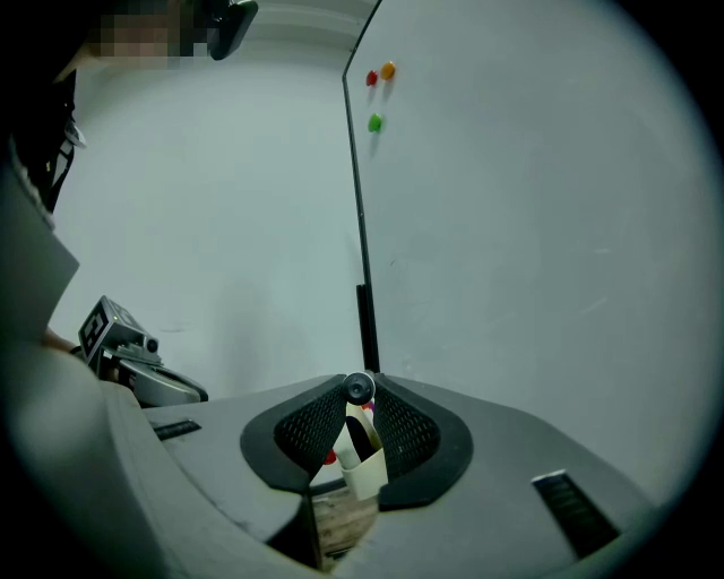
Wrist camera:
| the spot at pixel (338, 202) depth | 739 mm. |
| depth reading for the spot at pixel (317, 180) | 704 mm. |
| the spot at pixel (289, 294) depth beyond the spot at pixel (397, 192) | 470 mm. |
| camera-to-spot at pixel (260, 191) distance | 608 mm. |
